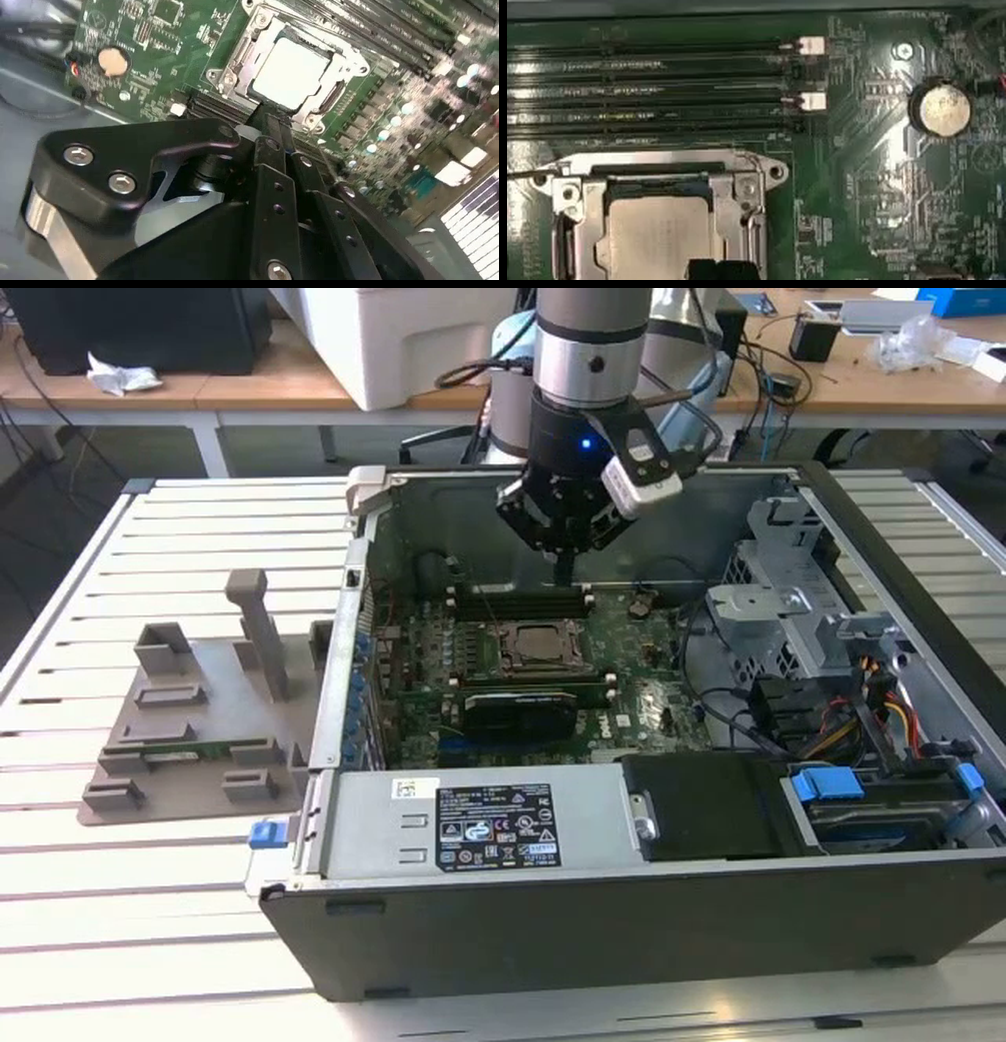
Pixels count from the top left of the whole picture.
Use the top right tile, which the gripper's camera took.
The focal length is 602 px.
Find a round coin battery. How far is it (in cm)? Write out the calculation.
Position in the image: (943, 109)
Edge pixels: (909, 103), (972, 112)
Size in the image = √((972 - 909)² + (112 - 103)²) = 64 px
Real size ≈ 2.4 cm
Depth = focal length × real size / size in the image = 602 × 2.4 / 64 = 22.6 cm
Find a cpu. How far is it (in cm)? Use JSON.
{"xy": [654, 247], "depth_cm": 23.4}
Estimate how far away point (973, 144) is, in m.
0.24
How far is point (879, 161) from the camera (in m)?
0.24
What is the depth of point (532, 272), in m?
0.24
